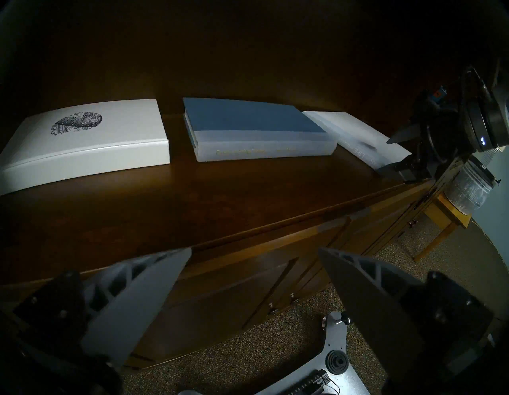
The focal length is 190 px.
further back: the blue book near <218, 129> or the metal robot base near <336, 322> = metal robot base
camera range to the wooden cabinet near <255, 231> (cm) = 19.8
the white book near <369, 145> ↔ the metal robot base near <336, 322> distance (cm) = 75.3
